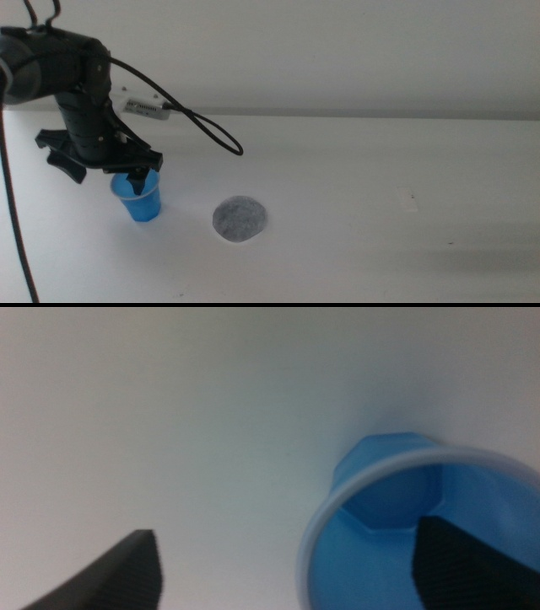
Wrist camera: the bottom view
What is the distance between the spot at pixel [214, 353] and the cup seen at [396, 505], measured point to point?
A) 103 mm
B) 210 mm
A

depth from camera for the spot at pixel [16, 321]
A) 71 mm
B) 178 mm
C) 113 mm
B

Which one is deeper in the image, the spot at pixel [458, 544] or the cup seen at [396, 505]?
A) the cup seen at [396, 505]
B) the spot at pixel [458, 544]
A

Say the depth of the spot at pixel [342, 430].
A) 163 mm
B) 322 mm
A

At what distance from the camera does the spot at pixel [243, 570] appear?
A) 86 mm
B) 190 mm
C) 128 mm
B

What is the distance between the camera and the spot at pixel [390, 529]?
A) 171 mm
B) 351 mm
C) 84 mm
A

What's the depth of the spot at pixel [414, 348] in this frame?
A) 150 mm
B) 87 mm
A

